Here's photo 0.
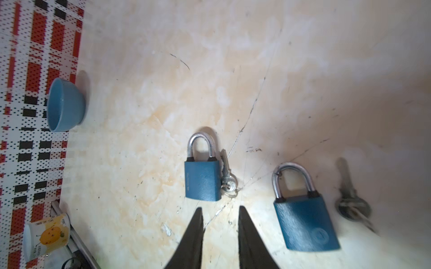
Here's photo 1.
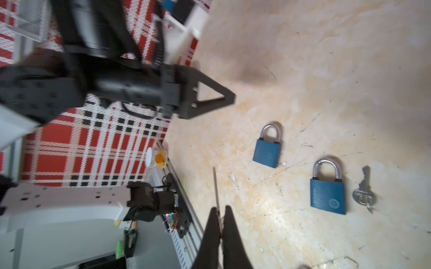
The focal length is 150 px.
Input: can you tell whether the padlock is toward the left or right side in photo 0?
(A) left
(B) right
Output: (B) right
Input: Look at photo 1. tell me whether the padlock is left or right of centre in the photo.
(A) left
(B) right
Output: (B) right
